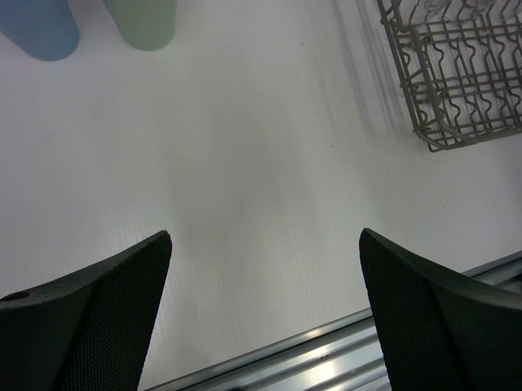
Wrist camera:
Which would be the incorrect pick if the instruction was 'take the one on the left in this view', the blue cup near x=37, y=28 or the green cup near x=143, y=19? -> the green cup
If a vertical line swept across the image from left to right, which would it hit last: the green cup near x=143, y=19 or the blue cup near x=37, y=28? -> the green cup
